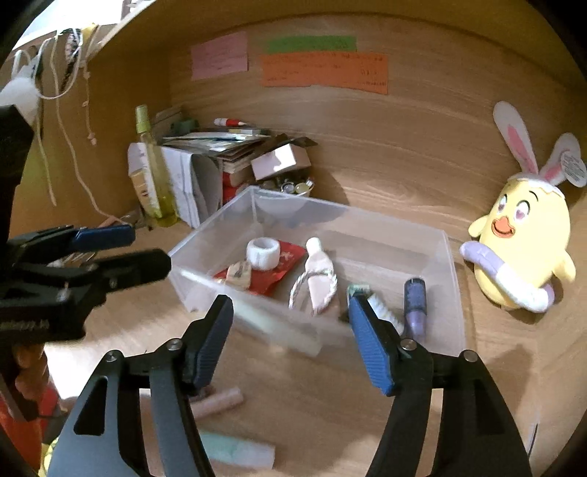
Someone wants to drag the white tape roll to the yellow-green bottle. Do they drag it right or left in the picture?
left
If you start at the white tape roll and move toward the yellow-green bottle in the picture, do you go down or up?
up
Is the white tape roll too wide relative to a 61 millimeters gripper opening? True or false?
false
